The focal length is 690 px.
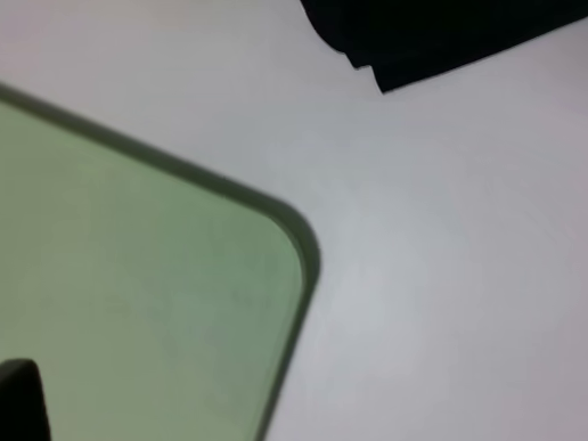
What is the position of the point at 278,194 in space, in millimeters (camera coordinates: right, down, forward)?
(-8, -14, 380)

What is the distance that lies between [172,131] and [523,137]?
0.191m

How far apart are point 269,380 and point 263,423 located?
0.092ft

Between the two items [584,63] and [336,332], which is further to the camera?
[336,332]

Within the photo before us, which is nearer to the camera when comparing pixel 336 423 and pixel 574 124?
pixel 574 124

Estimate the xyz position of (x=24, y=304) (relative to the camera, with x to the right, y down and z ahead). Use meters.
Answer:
(-0.176, 0.055, 0.456)

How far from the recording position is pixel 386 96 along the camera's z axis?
1.146 ft

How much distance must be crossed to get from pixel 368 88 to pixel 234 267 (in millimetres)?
126

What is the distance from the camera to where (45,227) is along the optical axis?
440 mm

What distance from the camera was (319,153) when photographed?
0.367m

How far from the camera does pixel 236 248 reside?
39.2 centimetres

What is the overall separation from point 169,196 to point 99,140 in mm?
56

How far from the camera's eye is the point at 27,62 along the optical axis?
425 mm

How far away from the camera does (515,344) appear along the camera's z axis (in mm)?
347

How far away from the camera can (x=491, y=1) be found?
1.035ft

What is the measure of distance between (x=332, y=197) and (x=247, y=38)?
0.096 meters

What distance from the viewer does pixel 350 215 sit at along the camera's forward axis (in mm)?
367

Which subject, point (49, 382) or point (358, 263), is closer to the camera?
point (358, 263)

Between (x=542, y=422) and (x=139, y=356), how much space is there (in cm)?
23.5

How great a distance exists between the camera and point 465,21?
322 millimetres

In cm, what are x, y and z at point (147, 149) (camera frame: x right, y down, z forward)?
(-8.5, -4.1, 40.5)
